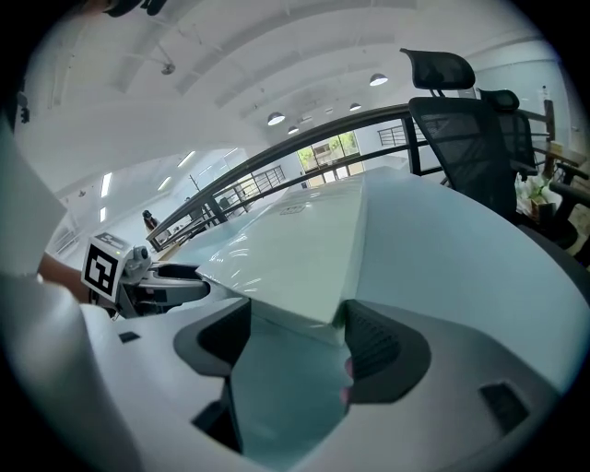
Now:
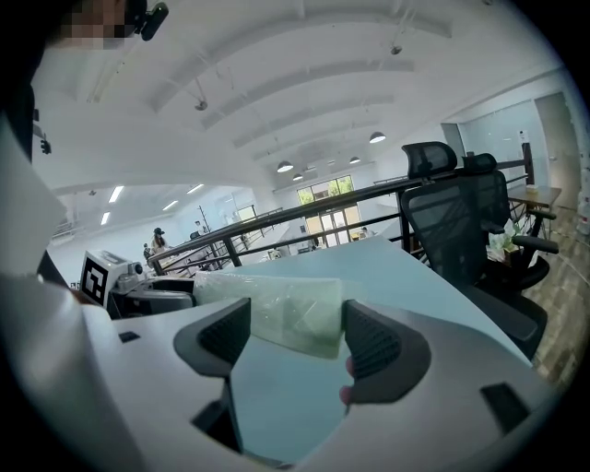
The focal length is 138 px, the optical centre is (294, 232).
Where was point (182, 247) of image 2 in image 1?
[171, 217]
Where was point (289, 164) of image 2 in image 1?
[280, 115]
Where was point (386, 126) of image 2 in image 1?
[388, 68]
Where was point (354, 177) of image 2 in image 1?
hidden
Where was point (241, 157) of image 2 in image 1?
[227, 116]
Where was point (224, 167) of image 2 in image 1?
[209, 130]
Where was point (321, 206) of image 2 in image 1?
[307, 138]
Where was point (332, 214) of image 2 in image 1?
[334, 167]
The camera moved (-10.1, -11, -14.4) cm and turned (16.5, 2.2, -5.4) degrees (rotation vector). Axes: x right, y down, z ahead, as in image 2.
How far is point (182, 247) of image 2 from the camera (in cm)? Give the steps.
In image 1: (171, 217)
Lens distortion: too large to triangulate
Depth by eye ≈ 125.3 cm
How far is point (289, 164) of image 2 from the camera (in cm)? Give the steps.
In image 1: (280, 115)
Lens distortion: too large to triangulate
Depth by eye ≈ 392.5 cm
